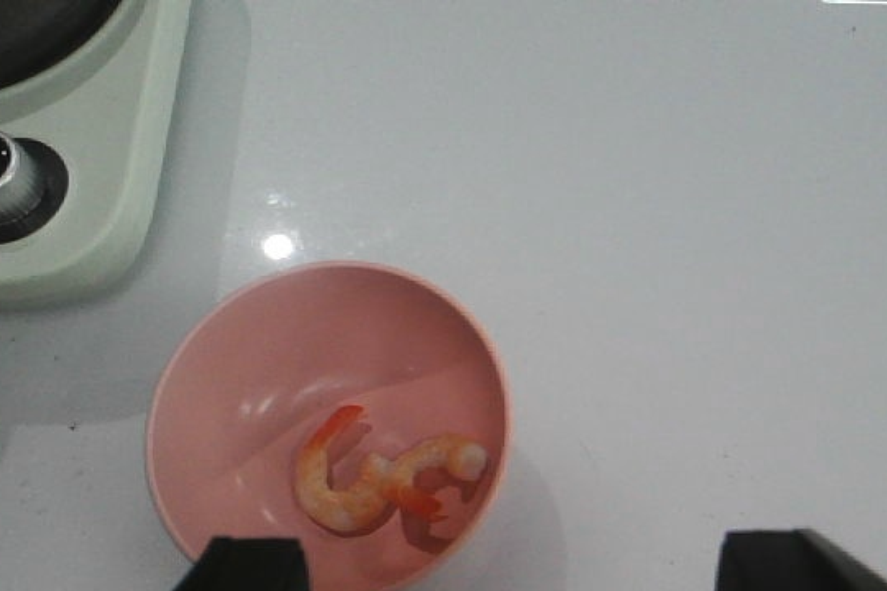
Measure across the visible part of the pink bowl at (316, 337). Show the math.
Physical size ≈ 13.5 cm
Edges: (167, 364), (495, 491)
Apparent size = √((495 - 167)² + (491 - 364)²) = 352 px
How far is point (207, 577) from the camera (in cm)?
9.5
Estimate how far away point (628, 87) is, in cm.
43.8
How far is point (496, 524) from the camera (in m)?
0.350
